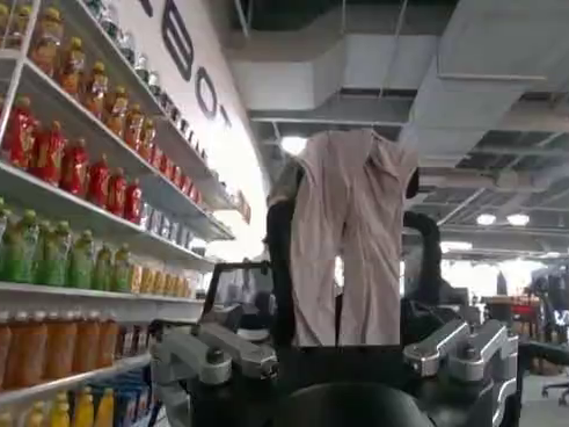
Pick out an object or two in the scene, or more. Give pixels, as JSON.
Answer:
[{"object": "white wall", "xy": [185, 52]}]

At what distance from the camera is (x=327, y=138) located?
70.2 cm

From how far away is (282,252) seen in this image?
0.657 meters

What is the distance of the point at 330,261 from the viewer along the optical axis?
0.652 m

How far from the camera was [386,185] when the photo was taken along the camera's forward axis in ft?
2.249

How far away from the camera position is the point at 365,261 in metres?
0.646

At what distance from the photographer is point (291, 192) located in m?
0.687
